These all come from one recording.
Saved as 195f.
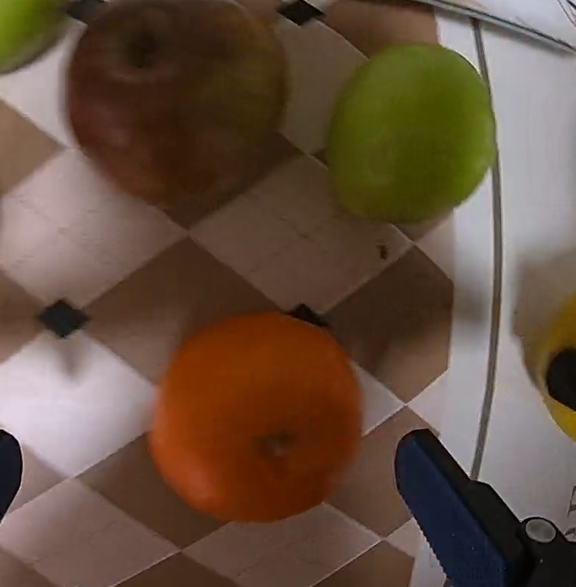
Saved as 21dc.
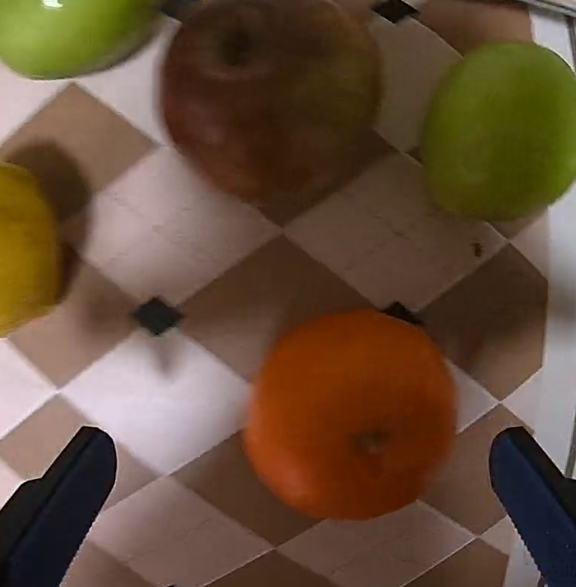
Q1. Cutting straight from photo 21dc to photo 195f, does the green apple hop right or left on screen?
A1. Left.

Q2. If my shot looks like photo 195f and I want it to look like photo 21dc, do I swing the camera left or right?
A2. Left.

